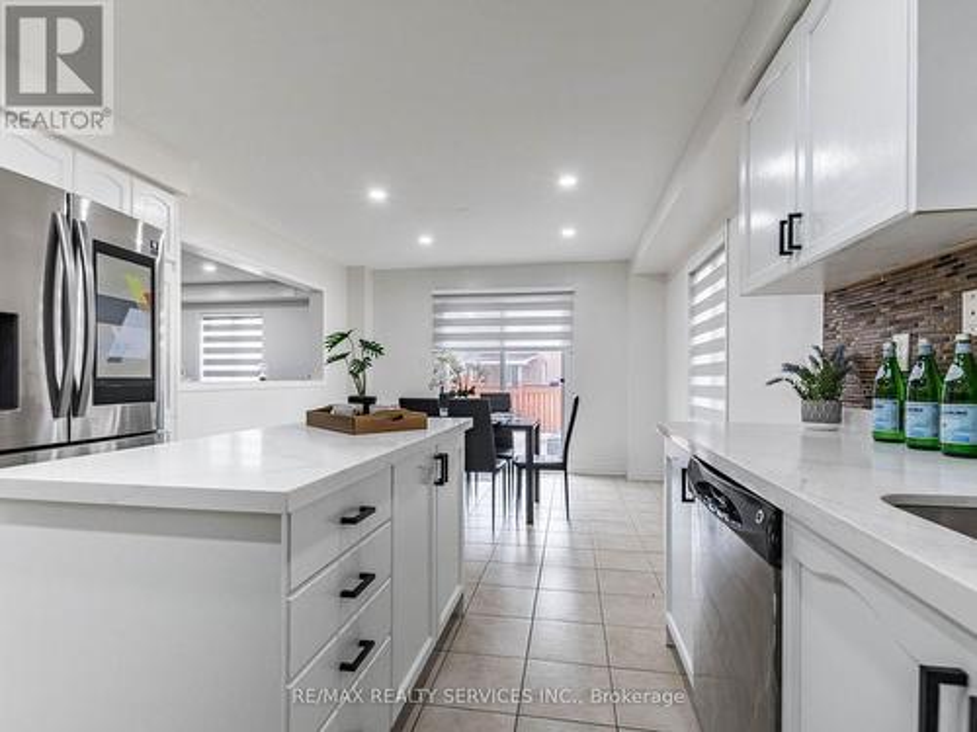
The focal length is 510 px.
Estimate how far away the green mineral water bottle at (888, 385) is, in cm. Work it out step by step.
Edge pixels: (890, 340), (886, 442)
Actual size: about 31.2 cm
Apparent size = sqrt((890 - 886)^2 + (442 - 340)^2) = 102 px
Distance from the camera = focal length * actual size / apparent size = 510 * 31.2 / 102 = 156.0 cm
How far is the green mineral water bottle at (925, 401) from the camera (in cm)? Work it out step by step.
Edge pixels: (924, 338), (920, 449)
Actual size: about 29.7 cm
Apparent size = sqrt((924 - 920)^2 + (449 - 338)^2) = 111 px
Distance from the camera = focal length * actual size / apparent size = 510 * 29.7 / 111 = 136.5 cm
